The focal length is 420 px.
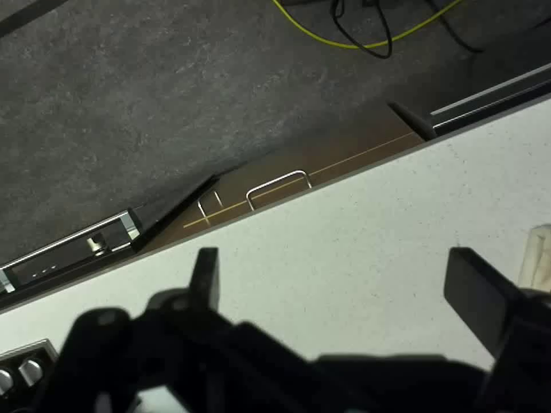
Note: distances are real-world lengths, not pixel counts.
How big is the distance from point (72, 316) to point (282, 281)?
0.376m

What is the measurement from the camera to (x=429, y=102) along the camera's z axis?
2.561ft

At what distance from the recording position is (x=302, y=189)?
66.2 cm

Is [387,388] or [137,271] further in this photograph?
[137,271]

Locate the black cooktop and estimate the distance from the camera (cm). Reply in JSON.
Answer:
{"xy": [17, 360], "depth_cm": 74.4}

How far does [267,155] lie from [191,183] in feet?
1.098

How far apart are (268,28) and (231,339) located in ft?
4.681

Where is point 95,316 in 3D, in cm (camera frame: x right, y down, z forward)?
(-4.6, 2.8, 10.4)

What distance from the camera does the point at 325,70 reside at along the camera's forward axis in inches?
54.67

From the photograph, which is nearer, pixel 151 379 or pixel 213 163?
pixel 151 379

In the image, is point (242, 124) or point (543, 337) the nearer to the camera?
point (543, 337)

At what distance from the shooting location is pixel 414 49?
1326mm

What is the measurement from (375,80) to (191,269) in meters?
1.002

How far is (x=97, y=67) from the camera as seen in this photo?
152.4cm

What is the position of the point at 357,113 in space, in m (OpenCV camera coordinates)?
(0.270, -0.306, 1.411)

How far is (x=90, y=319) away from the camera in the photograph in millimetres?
104

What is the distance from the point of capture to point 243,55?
142.1 cm

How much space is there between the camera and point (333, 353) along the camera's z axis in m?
0.626
